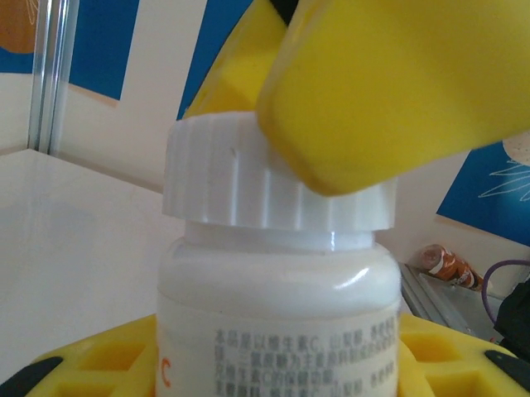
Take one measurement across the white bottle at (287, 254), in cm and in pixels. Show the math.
Real span ≈ 4.2 cm
Edges: (167, 254), (389, 254)
Apparent span = 389 - 167 = 222 px
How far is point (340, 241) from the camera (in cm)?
5.6
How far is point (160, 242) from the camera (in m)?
0.454
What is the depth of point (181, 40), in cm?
57.7
